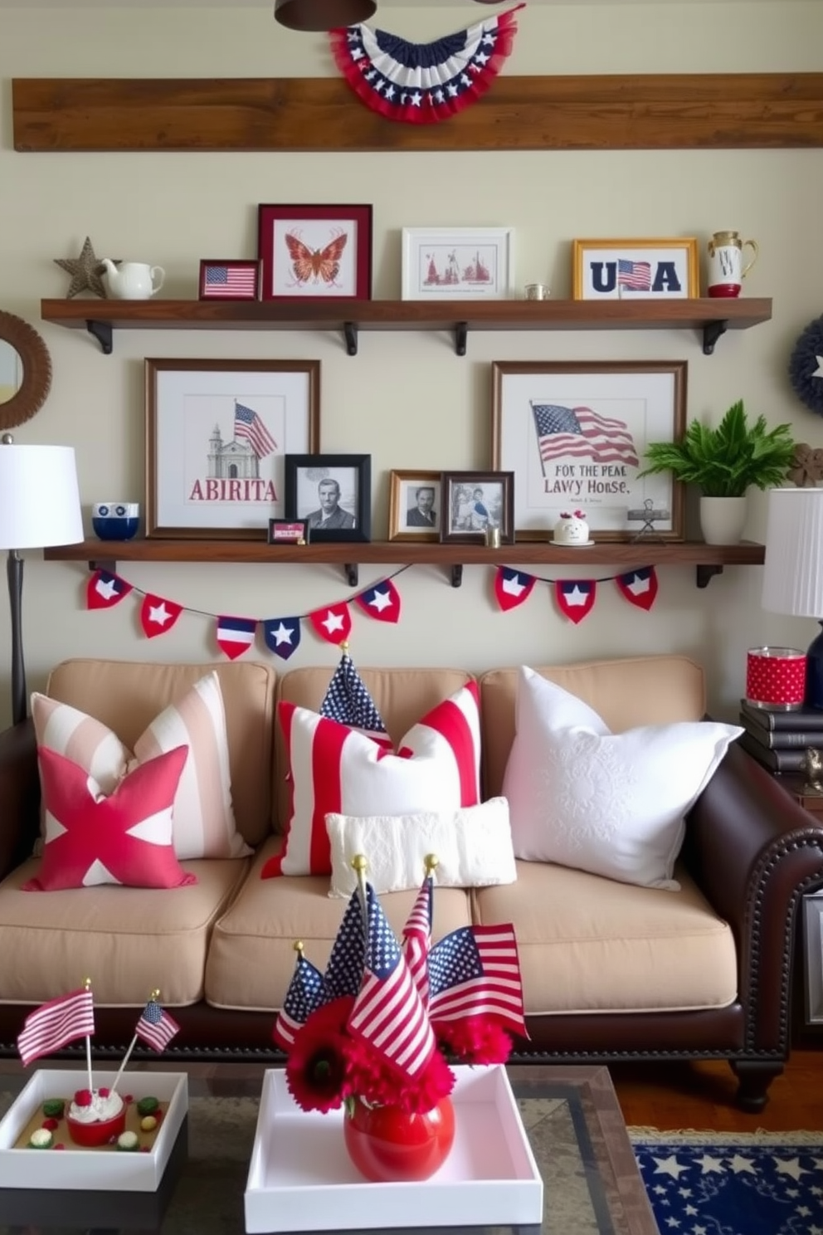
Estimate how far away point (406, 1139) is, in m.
1.506
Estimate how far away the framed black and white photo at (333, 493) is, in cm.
301.8
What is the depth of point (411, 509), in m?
3.029
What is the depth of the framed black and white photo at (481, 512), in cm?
298.6
